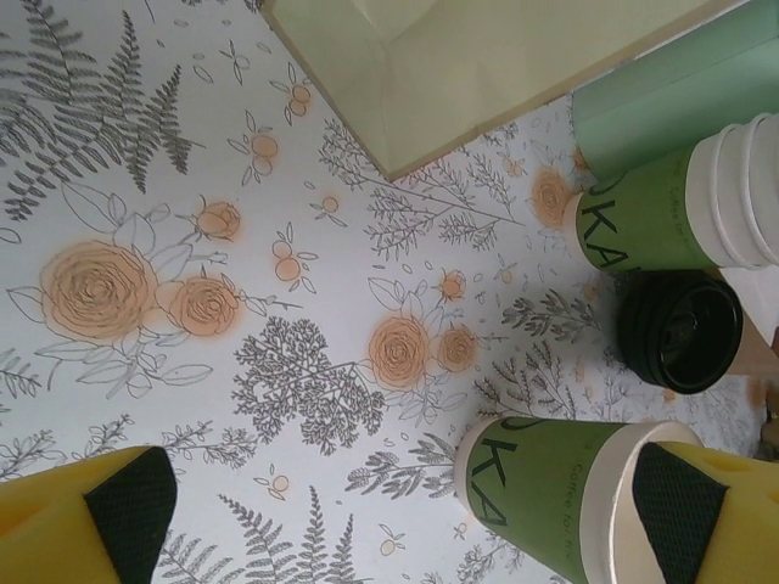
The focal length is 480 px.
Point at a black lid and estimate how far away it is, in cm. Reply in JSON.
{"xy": [679, 331], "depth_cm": 38.8}
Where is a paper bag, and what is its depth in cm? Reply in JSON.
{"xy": [487, 61], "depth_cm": 18.0}
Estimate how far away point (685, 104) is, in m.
0.306
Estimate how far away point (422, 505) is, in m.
0.267
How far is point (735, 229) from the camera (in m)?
0.255
